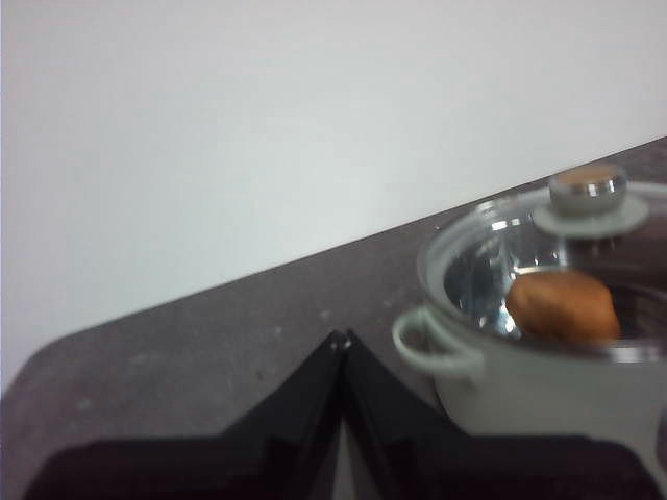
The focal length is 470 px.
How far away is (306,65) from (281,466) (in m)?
0.694

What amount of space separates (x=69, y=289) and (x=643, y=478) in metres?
0.814

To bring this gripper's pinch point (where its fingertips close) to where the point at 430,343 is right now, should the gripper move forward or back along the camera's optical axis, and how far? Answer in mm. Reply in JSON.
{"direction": "forward", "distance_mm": 207}

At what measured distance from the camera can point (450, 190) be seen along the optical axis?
82.8 cm

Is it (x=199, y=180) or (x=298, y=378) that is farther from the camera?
(x=199, y=180)

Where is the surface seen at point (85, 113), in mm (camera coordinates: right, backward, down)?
(-348, -650, -189)

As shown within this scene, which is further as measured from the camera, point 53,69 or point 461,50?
point 461,50

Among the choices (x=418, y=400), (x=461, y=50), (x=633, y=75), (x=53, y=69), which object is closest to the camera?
(x=418, y=400)

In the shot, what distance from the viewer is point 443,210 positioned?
32.80 inches

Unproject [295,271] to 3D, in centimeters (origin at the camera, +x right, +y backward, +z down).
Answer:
(-7.3, -75.7, 3.3)

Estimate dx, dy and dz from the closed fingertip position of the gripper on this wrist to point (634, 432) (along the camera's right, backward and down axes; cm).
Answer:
(15.8, -12.4, 7.2)

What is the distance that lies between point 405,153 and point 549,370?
0.564 metres

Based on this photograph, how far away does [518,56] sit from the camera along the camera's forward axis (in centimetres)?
75.5

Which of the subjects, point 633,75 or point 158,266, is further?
point 633,75

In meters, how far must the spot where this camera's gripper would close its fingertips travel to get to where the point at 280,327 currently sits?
0.495

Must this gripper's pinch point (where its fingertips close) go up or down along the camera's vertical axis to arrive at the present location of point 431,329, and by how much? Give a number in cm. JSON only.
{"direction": "down", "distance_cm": 2.9}

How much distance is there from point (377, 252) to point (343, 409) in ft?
2.055

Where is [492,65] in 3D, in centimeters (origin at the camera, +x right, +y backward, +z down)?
(23.9, -75.1, -29.4)

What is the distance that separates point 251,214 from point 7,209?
1.110 feet

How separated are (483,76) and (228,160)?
0.421 metres

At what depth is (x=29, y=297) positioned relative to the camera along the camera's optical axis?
72.0 cm

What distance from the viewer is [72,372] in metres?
0.645

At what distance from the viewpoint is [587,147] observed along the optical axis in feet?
2.803

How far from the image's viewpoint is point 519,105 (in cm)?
79.1

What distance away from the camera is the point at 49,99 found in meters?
0.635

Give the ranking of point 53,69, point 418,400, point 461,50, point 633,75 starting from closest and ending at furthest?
1. point 418,400
2. point 53,69
3. point 461,50
4. point 633,75

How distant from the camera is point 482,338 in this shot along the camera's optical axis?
0.947 feet
